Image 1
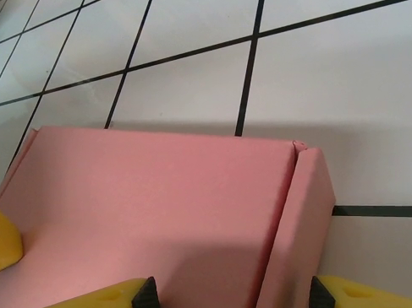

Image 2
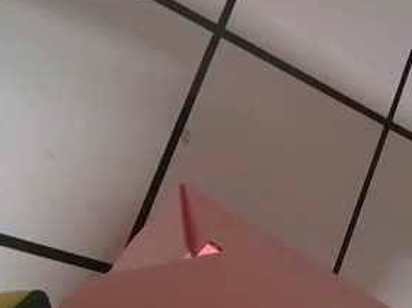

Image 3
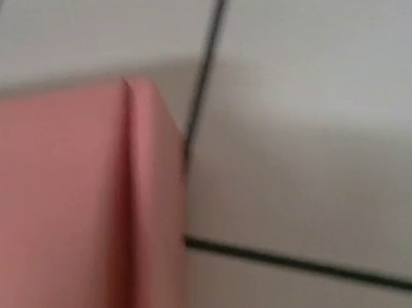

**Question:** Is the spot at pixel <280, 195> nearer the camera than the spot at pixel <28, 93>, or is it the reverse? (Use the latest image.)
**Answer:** The spot at pixel <280, 195>

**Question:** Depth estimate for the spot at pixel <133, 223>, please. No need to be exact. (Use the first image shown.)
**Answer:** 117 mm

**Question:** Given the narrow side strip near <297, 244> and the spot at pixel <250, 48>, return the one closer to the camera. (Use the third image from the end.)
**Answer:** The narrow side strip near <297, 244>

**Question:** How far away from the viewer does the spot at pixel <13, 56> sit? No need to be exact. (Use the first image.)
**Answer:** 371 mm

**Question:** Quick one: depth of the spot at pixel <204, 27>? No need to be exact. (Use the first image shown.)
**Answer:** 216 mm

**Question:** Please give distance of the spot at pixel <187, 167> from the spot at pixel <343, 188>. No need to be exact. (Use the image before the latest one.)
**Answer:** 79 mm

